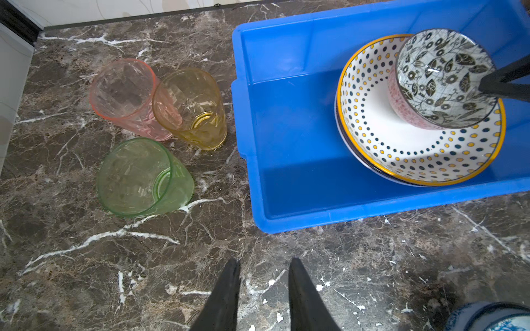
forward gap from the jaw tips along the gripper's pointing direction to the black-white floral bowl at x=442, y=80 - 20.7cm
required lateral move for the black-white floral bowl at x=442, y=80 - right
gripper line to the black-white floral bowl at x=442, y=80, vertical (wrist cam) - 7.1cm up
